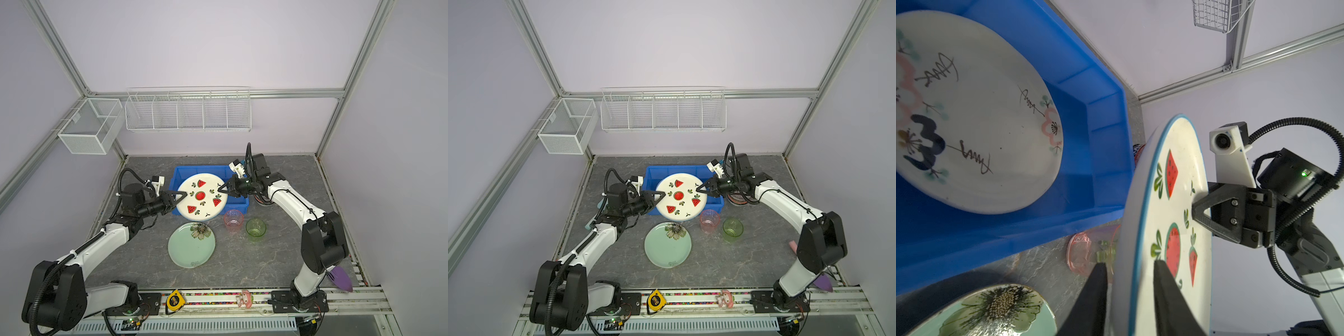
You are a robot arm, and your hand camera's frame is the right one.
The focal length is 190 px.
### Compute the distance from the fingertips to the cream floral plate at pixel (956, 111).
The gap is 220 millimetres.

